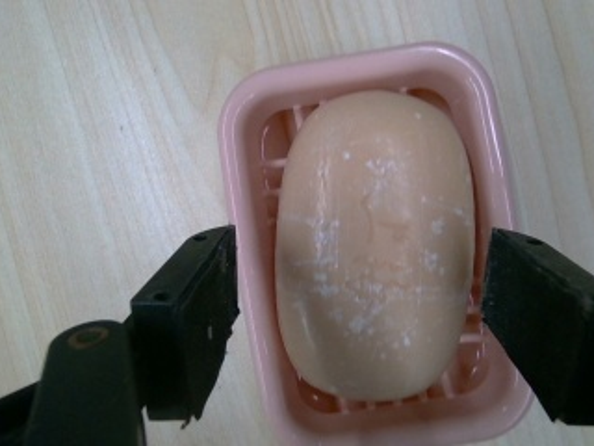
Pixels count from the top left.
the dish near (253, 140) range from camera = 12.5 centimeters
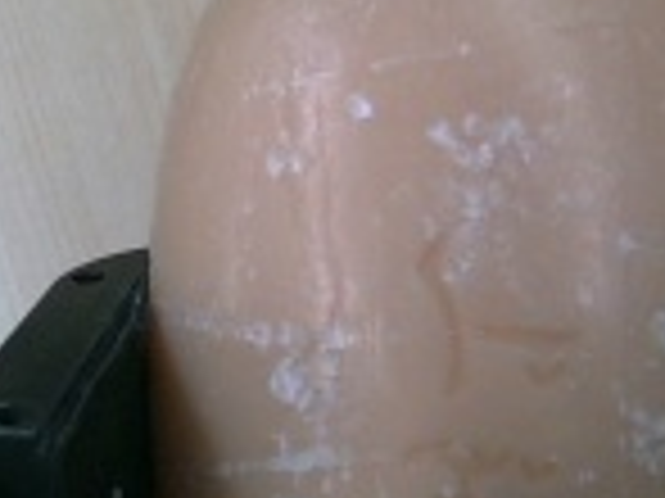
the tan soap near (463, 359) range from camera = 7.1 centimeters
